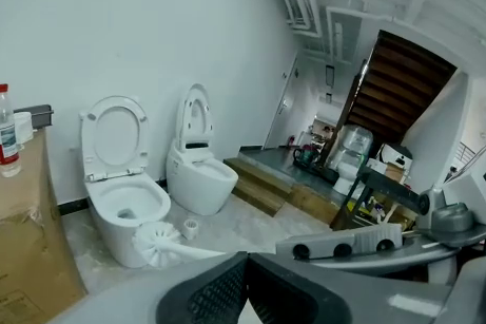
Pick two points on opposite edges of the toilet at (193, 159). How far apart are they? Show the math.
Actual size: about 84.1 cm
Edges: (177, 115), (214, 213)
Size in pixels = sqrt((214 - 177)^2 + (213 - 115)^2) = 105 px
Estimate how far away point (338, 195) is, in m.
2.083
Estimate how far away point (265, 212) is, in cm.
163.3
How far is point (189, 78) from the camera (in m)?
1.160
